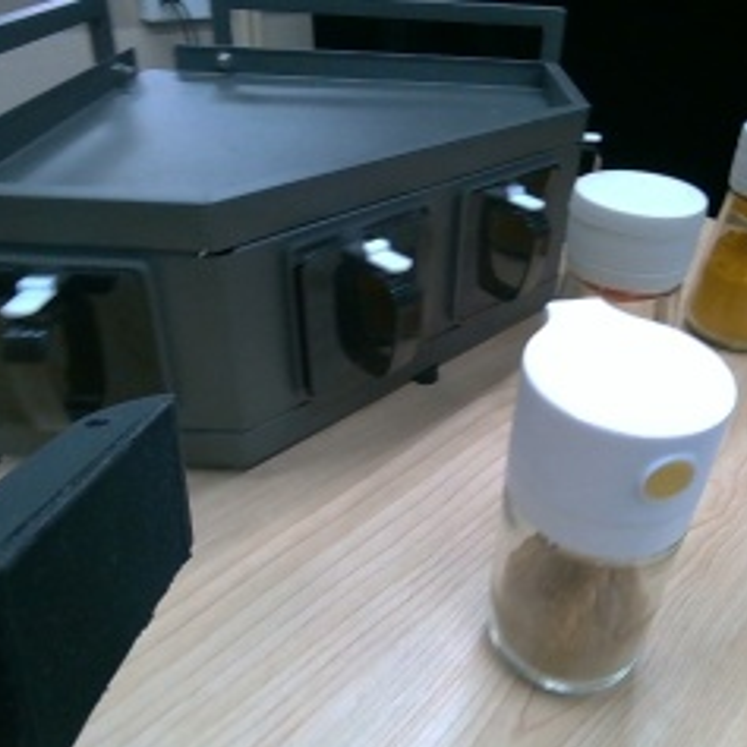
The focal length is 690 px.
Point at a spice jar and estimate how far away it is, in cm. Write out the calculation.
Location: (625, 392)
Edges: (508, 471), (683, 534)
Apparent size = √((683 − 508)² + (534 − 471)²) = 186 px
Actual size ≈ 5.5 cm
Distance = focal length × actual size / apparent size = 690 × 5.5 / 186 = 20.4 cm
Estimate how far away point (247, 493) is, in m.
0.328
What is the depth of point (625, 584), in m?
0.213
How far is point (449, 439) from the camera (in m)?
0.370
